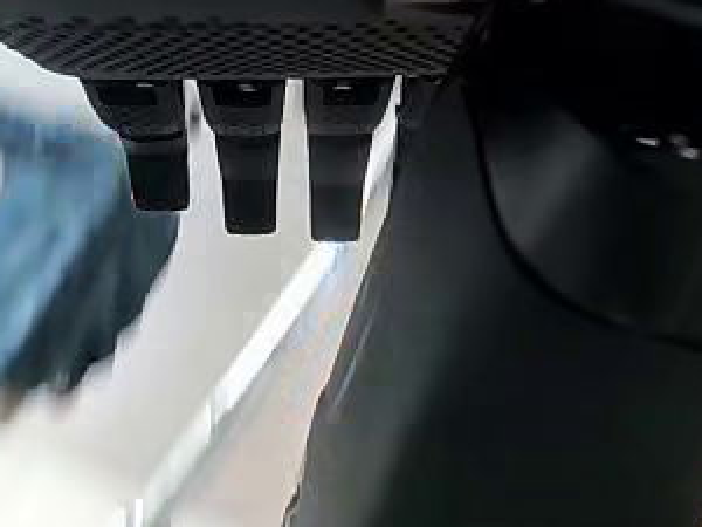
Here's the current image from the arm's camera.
Q1. Say the depth of point (x=553, y=434).
A1. 2.6 in

Q2. What is the depth value of point (x=448, y=518)?
A2. 2.9 in

Q3. Point (x=548, y=509): less than 1 in from camera? True or false?
A3. false

Q4. does the camera sit more than 2 in from point (x=541, y=420)
True or false?
A4. true

Q5. How far apart, point to point, are point (x=448, y=518) and point (x=553, y=434)?
A5. 0.6 in

Q6. what's the real distance point (x=548, y=509) to point (x=387, y=326)
A6. 0.9 in

